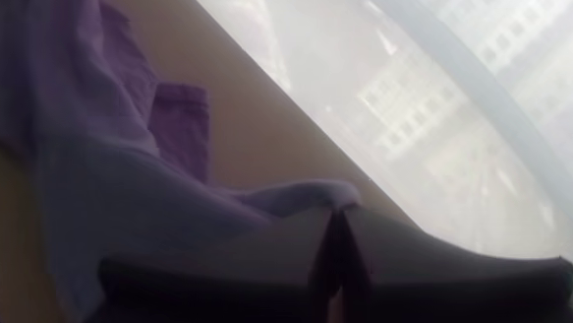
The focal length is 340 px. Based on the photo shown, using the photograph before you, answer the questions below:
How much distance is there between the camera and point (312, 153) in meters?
0.455

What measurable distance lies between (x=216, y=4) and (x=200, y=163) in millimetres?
582

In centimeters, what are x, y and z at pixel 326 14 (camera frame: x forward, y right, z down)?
(64.8, 7.8, -30.3)

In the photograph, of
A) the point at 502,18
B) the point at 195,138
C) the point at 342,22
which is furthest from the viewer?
the point at 342,22

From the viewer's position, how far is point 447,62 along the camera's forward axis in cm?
55.8

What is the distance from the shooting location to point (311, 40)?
0.690 m

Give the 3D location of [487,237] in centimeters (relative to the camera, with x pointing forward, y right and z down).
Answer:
(64.6, 43.7, 18.4)

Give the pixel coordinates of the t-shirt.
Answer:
[122, 182]

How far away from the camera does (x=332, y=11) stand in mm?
639

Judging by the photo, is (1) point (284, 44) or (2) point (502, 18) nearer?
(2) point (502, 18)

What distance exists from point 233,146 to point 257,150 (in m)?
0.031

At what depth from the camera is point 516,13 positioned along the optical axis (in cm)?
44.4

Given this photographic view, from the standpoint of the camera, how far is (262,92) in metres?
0.471

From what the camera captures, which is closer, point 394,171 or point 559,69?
point 559,69

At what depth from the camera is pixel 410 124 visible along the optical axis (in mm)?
648

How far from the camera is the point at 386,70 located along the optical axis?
2.071 ft

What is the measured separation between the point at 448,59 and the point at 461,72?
0.035 m

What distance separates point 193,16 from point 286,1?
0.916ft
